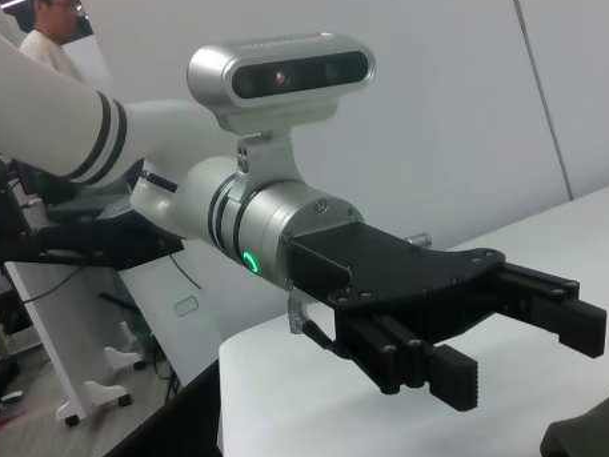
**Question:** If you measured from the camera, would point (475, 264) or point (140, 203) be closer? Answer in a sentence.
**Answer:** The nearer one is point (475, 264).

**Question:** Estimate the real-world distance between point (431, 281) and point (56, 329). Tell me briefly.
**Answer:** Around 293.3 centimeters.

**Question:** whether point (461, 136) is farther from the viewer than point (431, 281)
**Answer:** yes

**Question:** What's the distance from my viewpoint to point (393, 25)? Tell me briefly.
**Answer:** Maybe 78.6 centimeters.

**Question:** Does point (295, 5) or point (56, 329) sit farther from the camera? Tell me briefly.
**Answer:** Looks like point (56, 329).

